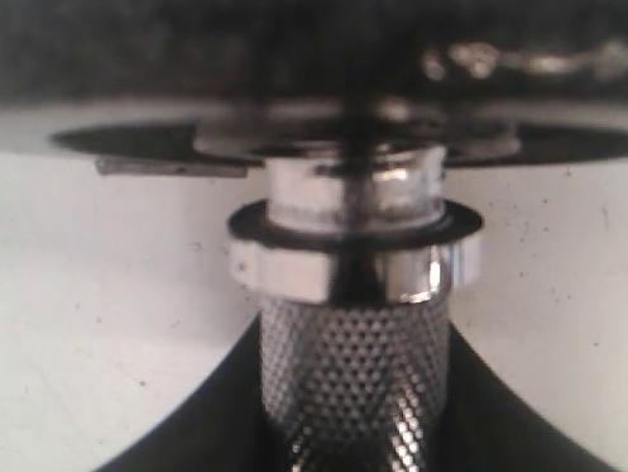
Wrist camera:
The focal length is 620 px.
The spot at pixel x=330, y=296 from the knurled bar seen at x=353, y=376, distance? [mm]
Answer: 9 mm
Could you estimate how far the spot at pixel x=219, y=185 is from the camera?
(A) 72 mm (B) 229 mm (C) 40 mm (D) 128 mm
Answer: (D) 128 mm
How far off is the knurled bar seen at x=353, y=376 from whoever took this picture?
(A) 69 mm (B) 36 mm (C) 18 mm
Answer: (A) 69 mm
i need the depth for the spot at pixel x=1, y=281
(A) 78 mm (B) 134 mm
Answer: (B) 134 mm
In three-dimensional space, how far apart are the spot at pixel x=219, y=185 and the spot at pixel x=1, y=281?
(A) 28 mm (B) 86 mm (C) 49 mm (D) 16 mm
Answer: (C) 49 mm
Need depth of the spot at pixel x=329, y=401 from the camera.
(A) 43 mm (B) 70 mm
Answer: (B) 70 mm
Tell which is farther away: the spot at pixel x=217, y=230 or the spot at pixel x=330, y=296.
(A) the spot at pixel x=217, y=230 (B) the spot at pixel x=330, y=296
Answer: (A) the spot at pixel x=217, y=230
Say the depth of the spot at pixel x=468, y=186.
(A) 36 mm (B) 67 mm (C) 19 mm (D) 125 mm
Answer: (D) 125 mm
